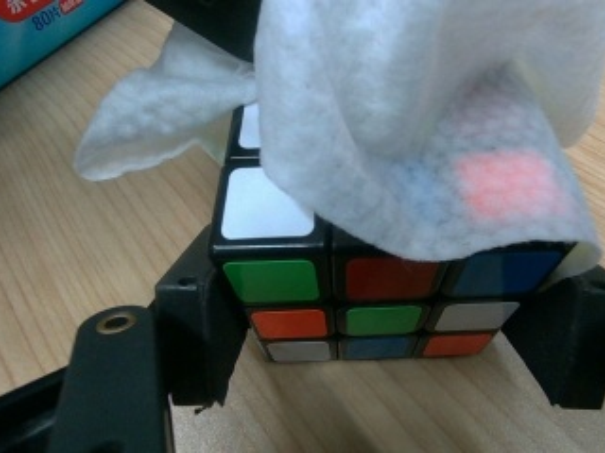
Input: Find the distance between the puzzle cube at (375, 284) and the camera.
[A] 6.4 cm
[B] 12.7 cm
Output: A
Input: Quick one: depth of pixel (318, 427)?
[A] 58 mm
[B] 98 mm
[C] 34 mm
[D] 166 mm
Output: B
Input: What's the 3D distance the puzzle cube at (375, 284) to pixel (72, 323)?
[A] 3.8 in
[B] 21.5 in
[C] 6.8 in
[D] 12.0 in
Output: A
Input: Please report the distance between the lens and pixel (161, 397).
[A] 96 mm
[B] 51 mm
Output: B
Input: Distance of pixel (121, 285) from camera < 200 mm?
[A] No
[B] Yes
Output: B
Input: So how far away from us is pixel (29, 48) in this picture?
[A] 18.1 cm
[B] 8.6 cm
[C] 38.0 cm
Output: A
